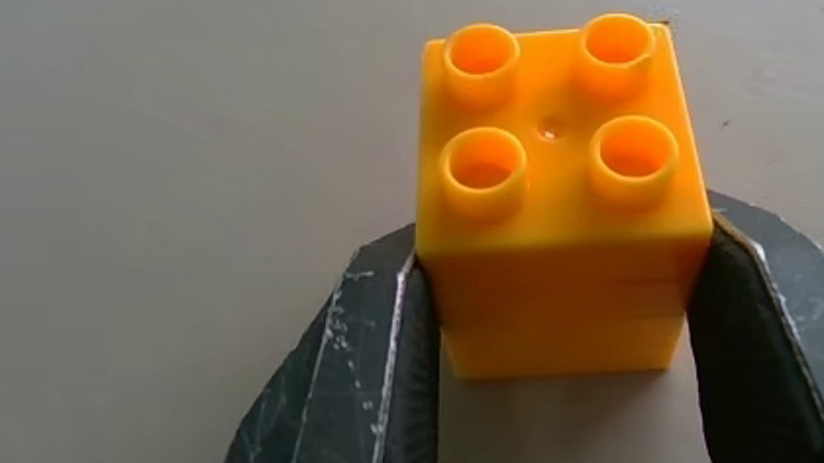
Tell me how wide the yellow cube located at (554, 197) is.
~3.1 cm
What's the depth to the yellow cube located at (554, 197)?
~8.5 cm
